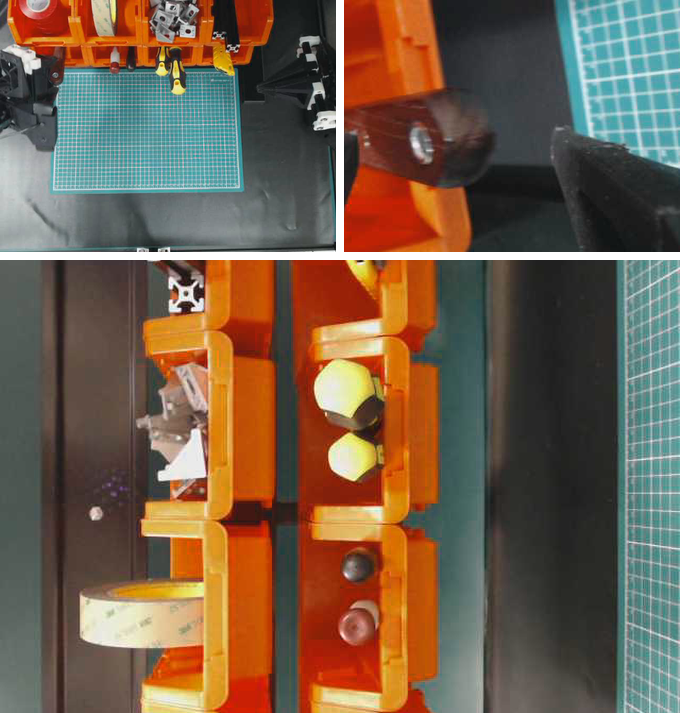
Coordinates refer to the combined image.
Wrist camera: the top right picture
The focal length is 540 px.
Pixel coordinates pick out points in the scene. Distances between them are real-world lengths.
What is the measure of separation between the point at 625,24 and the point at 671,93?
1.71 inches

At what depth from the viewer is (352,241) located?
0.615 ft

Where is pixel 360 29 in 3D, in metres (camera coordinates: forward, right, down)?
(0.231, -0.066, -0.042)

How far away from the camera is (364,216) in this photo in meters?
0.214

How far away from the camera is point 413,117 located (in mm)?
142

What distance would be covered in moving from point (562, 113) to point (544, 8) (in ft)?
0.205

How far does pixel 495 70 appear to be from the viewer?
0.347 meters

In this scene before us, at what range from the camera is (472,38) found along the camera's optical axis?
356 mm

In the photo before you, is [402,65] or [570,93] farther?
[570,93]

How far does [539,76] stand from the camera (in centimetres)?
32.7

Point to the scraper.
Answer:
(425,142)

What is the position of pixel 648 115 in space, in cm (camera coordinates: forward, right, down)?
(28.8, 7.1, -0.6)

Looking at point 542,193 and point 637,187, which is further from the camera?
point 542,193

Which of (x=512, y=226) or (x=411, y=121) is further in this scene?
(x=512, y=226)

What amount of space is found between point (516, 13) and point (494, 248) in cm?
15.3

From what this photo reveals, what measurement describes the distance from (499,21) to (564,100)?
6.7 centimetres

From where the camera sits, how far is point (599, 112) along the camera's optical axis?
0.306m

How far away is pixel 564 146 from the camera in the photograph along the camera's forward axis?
0.471 feet
